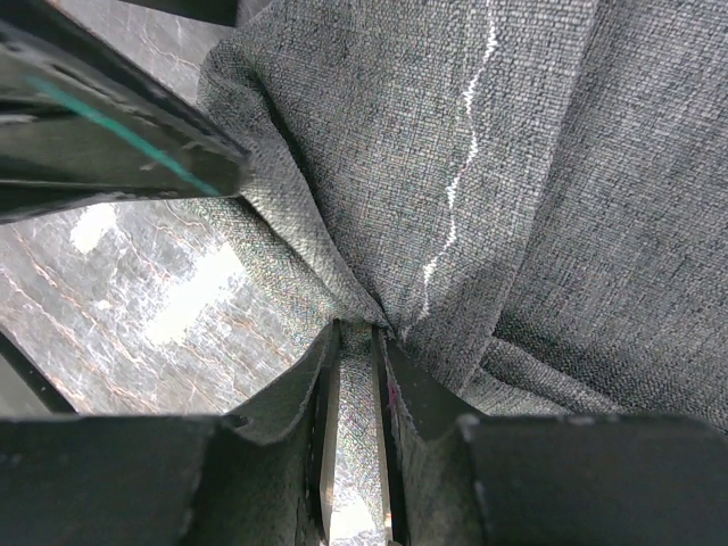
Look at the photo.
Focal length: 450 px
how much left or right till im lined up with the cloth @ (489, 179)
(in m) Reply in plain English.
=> From here, 0.036 metres to the right.
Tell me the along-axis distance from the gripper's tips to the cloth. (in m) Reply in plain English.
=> Close to 0.015 metres.
